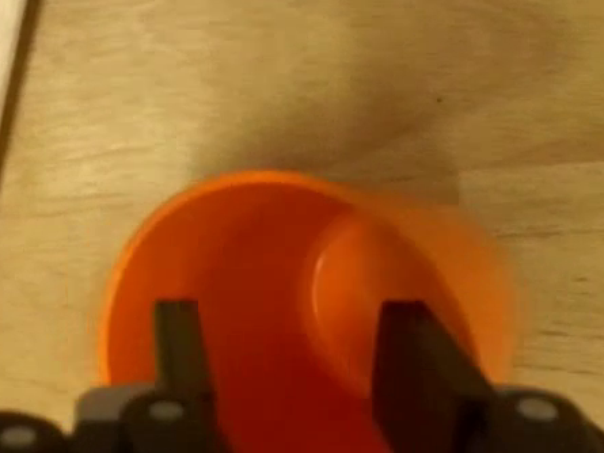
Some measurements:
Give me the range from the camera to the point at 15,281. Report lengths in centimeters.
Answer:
Somewhere near 27.5 cm.
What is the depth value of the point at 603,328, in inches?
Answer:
Estimated at 10.8 in.
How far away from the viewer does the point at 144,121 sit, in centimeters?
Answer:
Roughly 26.7 cm.
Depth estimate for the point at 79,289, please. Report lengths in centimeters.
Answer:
Maybe 27.5 cm.
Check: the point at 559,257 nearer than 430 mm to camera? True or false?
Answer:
True.
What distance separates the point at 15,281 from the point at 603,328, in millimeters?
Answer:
roughly 157 mm
